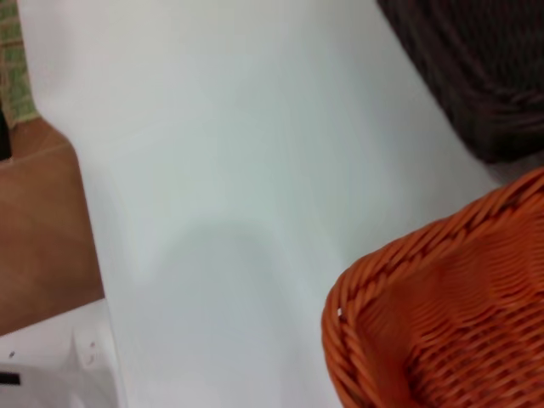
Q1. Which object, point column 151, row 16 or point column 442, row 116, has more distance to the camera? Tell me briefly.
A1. I think point column 151, row 16.

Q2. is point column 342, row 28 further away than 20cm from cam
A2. Yep.

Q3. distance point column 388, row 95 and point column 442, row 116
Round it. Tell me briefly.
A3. Just about 4cm.

